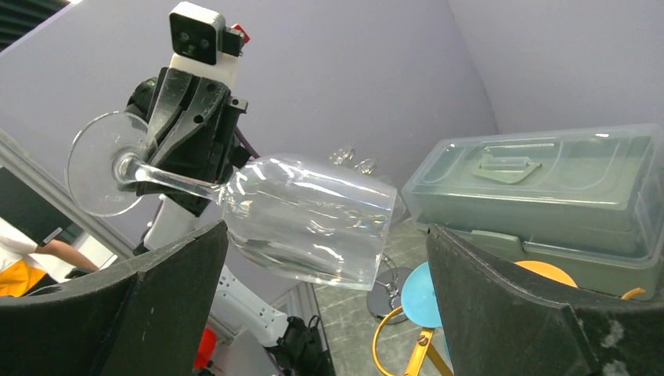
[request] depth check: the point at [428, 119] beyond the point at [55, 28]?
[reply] yes
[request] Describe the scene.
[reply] A clear wine glass is tilted on its side in front of the camera, with a black robot gripper at its stem and dark gripper fingers at the photo's edges. Behind it, a translucent grey-green lidded box sits on a grey surface near blue and yellow items. Plain grey panels form the background.
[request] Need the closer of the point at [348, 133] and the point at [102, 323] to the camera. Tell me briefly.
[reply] The point at [102, 323], it seems.
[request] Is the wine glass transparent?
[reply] Yes, it's clear.
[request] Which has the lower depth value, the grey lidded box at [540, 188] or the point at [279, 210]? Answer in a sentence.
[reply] It's the point at [279, 210].
